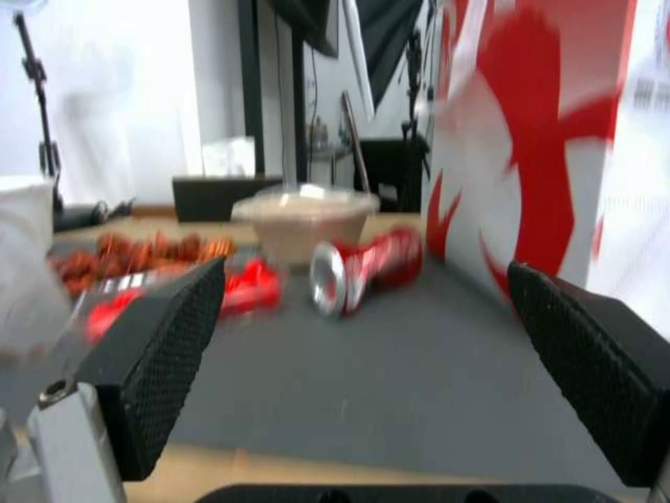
- what is distance between the can seen at (363, 268) and the bag seen at (552, 140)
Tell me briefly.
- roughly 188mm
- What is the direct line distance between the point at (247, 311) and the point at (638, 170)? Tell me briefly.
- Roughly 349mm in a straight line.
- Camera distance of the can seen at (363, 268)? Tell me briefly.
- Estimated at 356mm.
